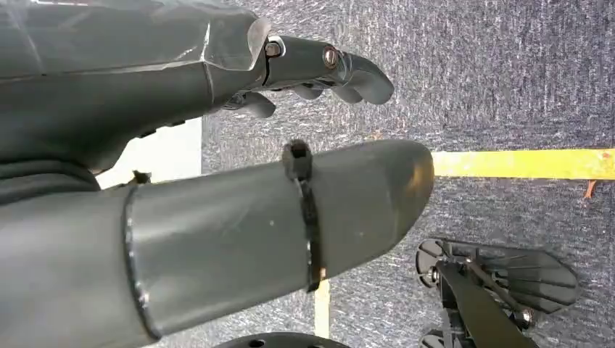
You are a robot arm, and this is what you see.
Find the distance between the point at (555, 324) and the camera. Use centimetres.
48.2 centimetres
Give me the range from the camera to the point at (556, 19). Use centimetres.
47.7 centimetres
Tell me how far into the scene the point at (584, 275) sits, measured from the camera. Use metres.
0.457 metres
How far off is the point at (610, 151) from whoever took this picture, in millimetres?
439 millimetres
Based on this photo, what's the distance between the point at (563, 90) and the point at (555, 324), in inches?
14.2 inches
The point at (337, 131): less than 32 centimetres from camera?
No
